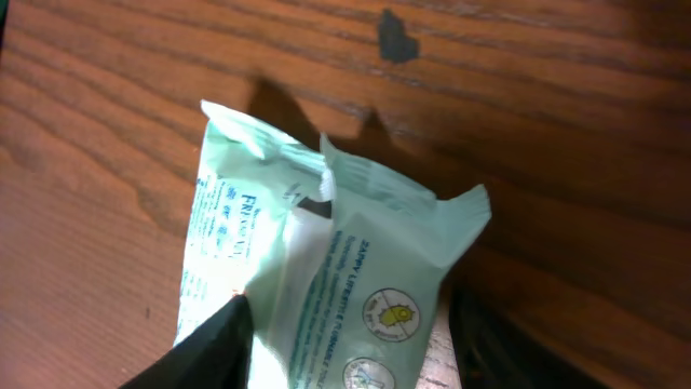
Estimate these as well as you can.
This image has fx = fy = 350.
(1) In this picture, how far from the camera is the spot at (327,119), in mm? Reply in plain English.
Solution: Measured from the camera, the spot at (327,119) is 105 mm away.
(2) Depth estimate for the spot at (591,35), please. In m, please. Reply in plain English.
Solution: The camera sees the spot at (591,35) at a depth of 0.081 m.
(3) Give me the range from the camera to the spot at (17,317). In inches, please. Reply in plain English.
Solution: The spot at (17,317) appears at a camera distance of 6.7 in.
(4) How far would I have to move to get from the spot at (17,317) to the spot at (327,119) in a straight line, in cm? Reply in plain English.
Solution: The spot at (17,317) and the spot at (327,119) are 18.6 cm apart.
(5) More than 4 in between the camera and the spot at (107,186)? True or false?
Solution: True
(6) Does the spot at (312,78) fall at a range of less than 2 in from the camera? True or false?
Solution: False
